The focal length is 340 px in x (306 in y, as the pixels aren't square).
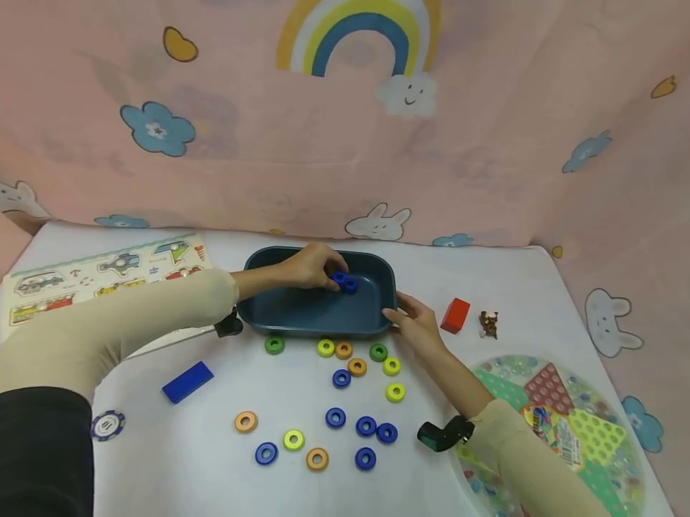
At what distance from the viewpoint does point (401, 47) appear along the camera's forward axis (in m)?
0.365

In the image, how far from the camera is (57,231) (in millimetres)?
646

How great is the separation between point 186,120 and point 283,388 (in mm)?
420

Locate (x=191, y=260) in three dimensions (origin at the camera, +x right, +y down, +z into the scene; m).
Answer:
(-0.275, 0.004, 0.618)

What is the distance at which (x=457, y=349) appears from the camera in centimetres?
57.6

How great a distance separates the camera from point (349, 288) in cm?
60.4

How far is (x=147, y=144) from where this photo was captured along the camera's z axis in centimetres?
44.8

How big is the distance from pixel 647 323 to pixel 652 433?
0.596ft

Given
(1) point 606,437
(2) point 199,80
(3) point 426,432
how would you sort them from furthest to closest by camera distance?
(1) point 606,437 → (3) point 426,432 → (2) point 199,80

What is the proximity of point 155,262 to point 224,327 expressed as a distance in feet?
0.848

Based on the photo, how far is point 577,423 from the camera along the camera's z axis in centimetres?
50.1

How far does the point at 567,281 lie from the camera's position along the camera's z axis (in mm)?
681

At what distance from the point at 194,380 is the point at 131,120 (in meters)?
0.388

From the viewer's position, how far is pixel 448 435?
408 mm

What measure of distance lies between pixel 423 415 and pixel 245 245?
17.75 inches

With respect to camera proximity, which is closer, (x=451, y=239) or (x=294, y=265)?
(x=294, y=265)

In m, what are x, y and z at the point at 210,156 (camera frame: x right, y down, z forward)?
(-0.180, -0.152, 0.462)

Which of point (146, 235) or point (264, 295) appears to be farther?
point (146, 235)

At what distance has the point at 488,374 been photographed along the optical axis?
54.2cm

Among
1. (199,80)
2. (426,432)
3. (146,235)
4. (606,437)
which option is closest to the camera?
(199,80)

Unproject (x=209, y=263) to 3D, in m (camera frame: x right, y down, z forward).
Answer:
(-0.244, 0.011, 0.619)

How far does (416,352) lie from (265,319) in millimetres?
253

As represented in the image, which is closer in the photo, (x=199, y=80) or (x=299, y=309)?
(x=199, y=80)
